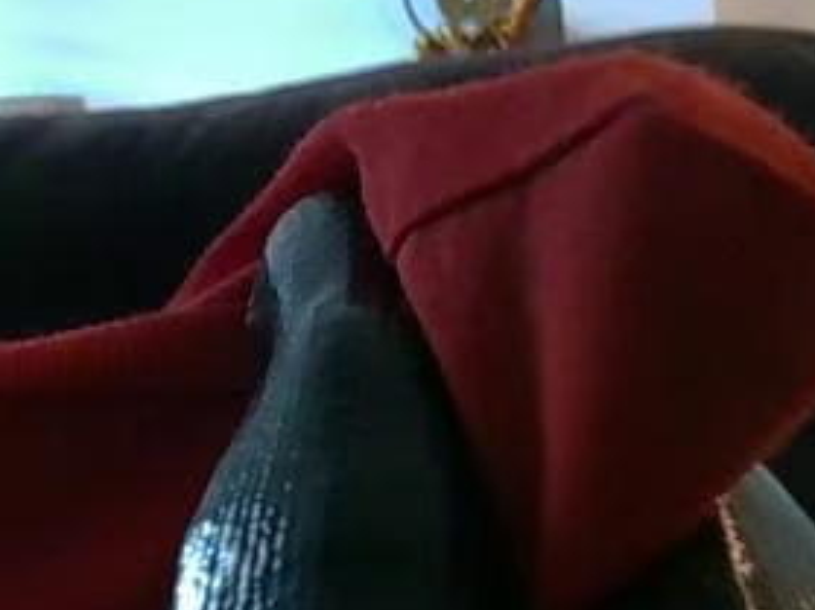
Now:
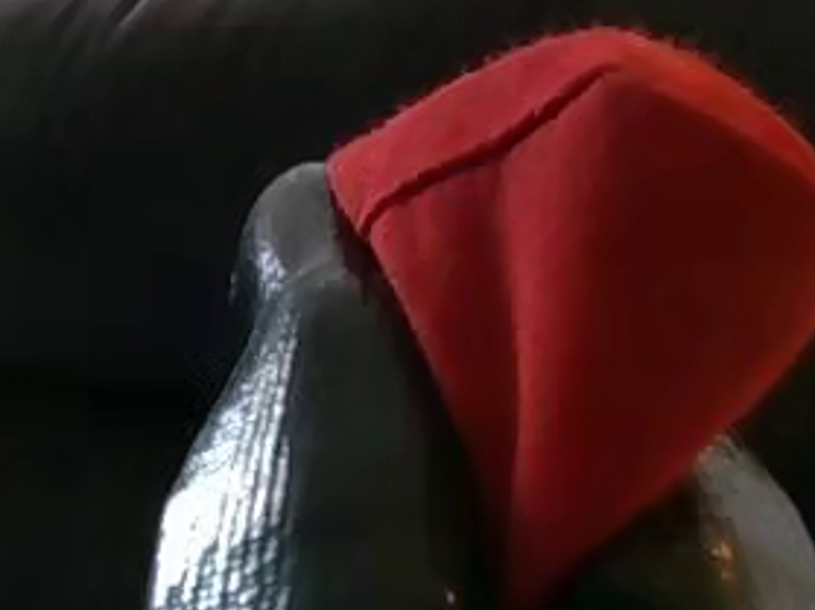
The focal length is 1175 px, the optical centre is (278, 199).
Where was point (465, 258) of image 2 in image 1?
on the gripper
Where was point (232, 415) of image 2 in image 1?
on the gripper
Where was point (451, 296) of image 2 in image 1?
on the gripper
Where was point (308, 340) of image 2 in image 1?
on the gripper
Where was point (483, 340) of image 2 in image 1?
on the gripper
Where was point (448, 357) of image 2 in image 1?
on the gripper
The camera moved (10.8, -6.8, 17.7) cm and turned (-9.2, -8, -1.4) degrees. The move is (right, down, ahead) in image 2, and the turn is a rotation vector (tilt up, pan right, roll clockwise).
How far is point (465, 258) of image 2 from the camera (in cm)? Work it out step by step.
Same point in image 1: it moves with the camera, so can't triangulate
Estimated depth ≈ 6.4 cm
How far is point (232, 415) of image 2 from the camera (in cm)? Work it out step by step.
Same point in image 1: it moves with the camera, so can't triangulate
Estimated depth ≈ 6.1 cm
